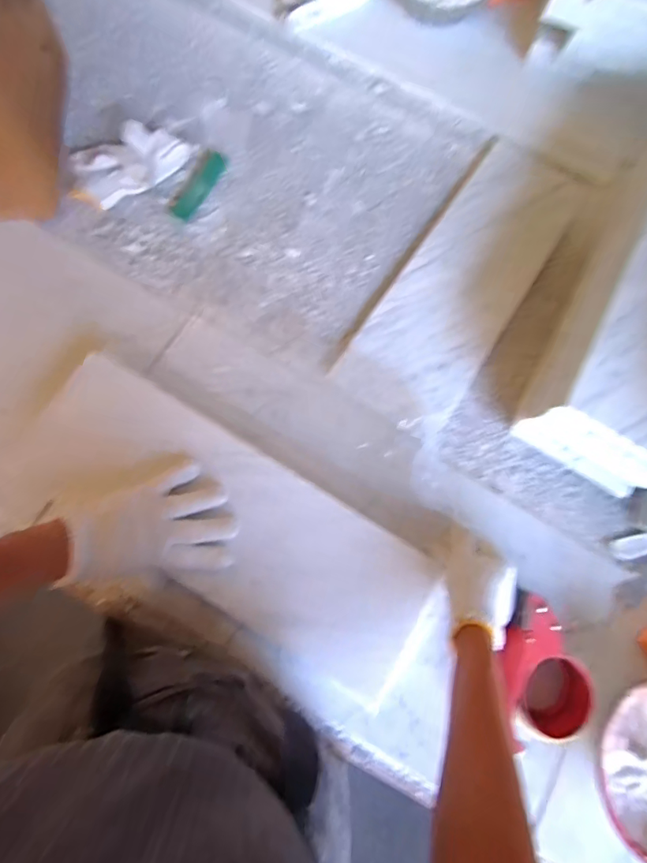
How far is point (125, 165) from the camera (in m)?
0.606
